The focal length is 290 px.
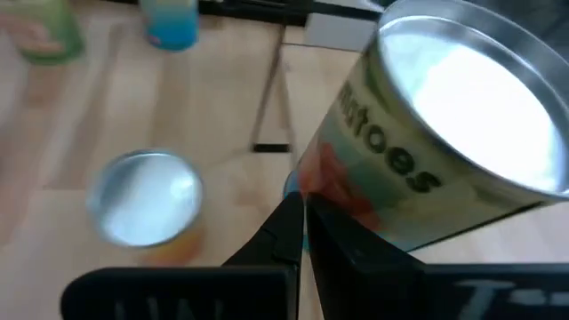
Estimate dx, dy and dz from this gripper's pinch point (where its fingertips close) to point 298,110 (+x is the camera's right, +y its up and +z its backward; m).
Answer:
(-0.001, 0.050, -0.075)

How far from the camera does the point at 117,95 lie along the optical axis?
328mm

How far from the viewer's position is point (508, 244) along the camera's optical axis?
171mm

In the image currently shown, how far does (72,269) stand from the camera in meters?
0.238

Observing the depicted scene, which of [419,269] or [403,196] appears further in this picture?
[403,196]

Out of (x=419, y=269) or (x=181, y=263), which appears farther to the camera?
(x=181, y=263)

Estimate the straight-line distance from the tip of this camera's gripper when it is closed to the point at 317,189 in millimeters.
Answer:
8

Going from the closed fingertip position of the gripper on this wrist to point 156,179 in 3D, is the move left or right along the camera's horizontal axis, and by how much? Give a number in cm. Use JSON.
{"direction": "left", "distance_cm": 9.5}

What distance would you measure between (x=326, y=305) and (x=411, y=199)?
0.123ft

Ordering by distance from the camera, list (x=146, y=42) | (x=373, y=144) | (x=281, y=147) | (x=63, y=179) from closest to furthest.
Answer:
1. (x=373, y=144)
2. (x=63, y=179)
3. (x=281, y=147)
4. (x=146, y=42)

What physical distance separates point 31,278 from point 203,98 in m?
0.233

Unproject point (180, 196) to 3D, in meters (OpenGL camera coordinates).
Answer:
(-0.068, -0.024, -0.192)

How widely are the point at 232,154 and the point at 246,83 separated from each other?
0.110m

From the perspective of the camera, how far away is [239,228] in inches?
11.28

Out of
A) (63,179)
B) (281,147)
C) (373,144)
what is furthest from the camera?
(281,147)

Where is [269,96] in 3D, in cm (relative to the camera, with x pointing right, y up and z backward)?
(-1.7, 8.2, -37.8)

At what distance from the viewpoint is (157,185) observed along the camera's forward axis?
19.3cm

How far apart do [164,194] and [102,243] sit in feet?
0.370

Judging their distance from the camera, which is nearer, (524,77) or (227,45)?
(524,77)

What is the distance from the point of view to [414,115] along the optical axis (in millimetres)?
66

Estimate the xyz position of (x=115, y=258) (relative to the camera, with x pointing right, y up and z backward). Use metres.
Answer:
(-0.145, -0.085, -0.249)

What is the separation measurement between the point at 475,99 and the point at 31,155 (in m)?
0.353

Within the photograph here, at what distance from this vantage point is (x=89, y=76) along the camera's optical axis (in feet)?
1.091

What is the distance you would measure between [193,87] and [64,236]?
20.5 centimetres

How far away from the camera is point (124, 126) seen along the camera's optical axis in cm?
31.2

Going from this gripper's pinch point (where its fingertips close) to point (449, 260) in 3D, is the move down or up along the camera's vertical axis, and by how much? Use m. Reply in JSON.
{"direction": "down", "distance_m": 0.037}

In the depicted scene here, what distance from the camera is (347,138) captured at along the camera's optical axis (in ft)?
0.293
